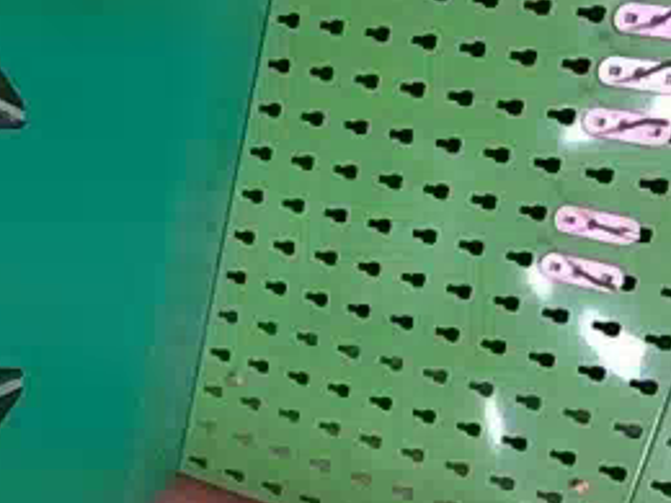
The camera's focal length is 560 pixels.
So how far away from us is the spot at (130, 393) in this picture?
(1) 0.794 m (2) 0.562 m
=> (2)
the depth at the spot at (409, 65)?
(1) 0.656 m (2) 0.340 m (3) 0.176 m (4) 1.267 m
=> (1)
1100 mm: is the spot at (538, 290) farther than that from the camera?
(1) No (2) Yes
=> (1)
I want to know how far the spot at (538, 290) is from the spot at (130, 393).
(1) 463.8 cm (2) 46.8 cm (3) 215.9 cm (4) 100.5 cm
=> (2)
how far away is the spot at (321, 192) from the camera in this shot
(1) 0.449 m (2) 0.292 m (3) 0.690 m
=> (3)
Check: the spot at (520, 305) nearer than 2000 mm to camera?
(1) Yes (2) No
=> (1)
